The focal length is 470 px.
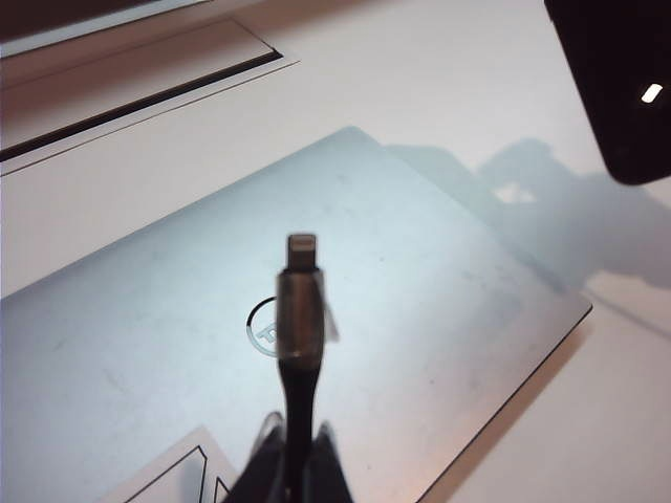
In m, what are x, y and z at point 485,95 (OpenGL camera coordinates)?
(0.141, 0.157, -0.476)

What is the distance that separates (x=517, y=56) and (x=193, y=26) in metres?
0.35

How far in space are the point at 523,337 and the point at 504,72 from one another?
33.5cm

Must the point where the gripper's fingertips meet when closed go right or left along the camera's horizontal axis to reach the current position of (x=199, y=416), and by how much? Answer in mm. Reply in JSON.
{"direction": "left", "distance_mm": 63}

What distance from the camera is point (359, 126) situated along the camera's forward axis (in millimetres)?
429

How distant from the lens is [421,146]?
420mm

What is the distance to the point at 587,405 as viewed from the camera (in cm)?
28.2

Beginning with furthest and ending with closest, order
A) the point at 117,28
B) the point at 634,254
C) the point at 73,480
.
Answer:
the point at 117,28, the point at 634,254, the point at 73,480

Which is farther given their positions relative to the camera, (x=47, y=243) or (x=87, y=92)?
(x=87, y=92)

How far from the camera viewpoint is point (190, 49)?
48.2cm

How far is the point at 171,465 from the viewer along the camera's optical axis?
22.4 centimetres

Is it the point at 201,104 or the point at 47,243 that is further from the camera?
the point at 201,104

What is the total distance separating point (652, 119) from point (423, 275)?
0.15 metres

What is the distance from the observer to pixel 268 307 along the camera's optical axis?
282mm

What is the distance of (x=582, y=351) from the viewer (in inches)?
11.97

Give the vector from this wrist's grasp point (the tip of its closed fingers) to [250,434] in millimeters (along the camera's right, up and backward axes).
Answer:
(-37, -52, -142)

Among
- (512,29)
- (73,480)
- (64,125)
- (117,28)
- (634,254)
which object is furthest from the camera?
(512,29)

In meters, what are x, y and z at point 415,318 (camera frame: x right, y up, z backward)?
(0.043, -0.039, -0.286)

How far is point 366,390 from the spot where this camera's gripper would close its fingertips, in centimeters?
16.6

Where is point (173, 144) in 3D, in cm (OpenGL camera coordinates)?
(-14.0, 9.0, -39.3)

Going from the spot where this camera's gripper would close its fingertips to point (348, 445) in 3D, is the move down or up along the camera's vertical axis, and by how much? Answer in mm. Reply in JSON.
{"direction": "down", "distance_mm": 58}

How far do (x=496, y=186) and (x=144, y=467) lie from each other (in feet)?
1.05

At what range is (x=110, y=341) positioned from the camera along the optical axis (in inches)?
10.25

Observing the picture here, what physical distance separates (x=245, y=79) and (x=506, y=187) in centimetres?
26.3

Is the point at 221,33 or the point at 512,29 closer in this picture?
the point at 221,33

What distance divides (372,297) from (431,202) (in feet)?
0.32

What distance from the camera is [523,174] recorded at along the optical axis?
407mm
